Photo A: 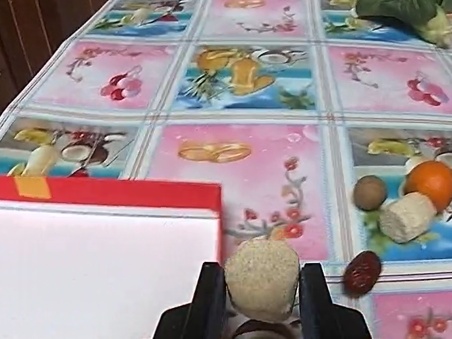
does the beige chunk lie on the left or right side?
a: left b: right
b
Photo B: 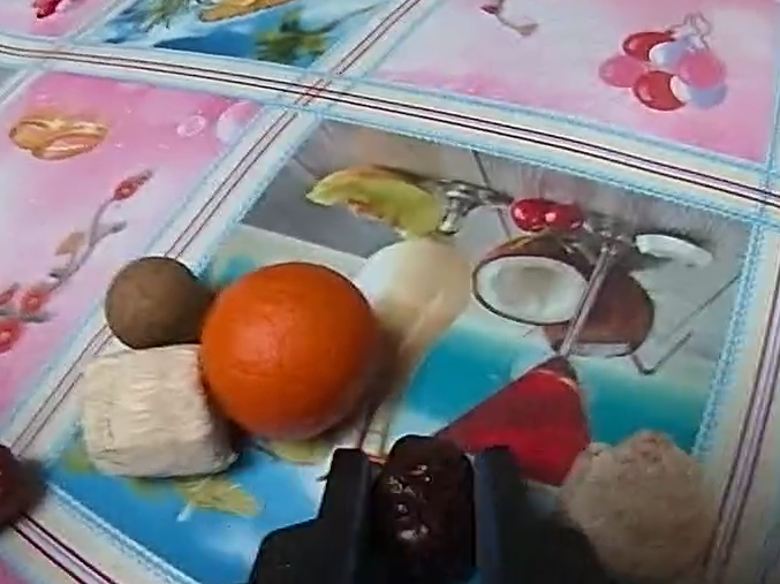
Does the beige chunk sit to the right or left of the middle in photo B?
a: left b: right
a
